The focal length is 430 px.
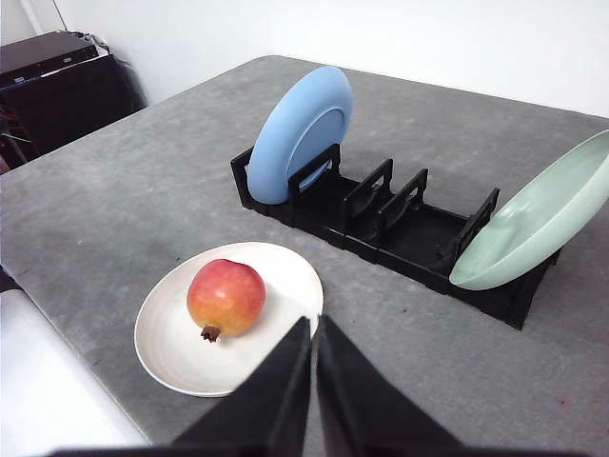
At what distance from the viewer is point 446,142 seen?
0.712 metres

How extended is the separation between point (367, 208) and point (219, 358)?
26.7 centimetres

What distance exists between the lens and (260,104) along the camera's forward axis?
919 millimetres

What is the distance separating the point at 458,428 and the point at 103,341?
0.376 m

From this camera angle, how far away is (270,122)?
0.474 m

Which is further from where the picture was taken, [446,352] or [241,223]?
[241,223]

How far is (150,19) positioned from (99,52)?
1.149 feet

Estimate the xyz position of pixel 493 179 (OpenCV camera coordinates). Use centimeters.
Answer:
(25.9, -6.9, 62.0)

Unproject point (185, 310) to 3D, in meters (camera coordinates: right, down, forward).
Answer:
(-0.145, 0.095, 0.489)

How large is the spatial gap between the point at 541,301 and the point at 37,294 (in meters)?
0.596

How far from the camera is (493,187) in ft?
1.995

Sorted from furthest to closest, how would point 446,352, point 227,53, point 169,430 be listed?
1. point 227,53
2. point 446,352
3. point 169,430

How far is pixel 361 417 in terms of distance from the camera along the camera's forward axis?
0.074 metres

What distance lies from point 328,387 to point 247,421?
0.025 m

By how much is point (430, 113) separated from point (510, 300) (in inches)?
18.22

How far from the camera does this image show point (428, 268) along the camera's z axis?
0.476 metres

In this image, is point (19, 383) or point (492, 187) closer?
point (19, 383)

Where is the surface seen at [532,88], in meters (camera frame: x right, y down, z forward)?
(0.389, -0.247, 0.767)

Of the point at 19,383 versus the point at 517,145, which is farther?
the point at 517,145

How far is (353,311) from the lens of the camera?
1.547 ft

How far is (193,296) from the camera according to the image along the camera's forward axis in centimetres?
43.4

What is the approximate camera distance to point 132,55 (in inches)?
66.48

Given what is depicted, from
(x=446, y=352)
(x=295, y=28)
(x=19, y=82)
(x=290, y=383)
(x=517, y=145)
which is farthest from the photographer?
(x=19, y=82)
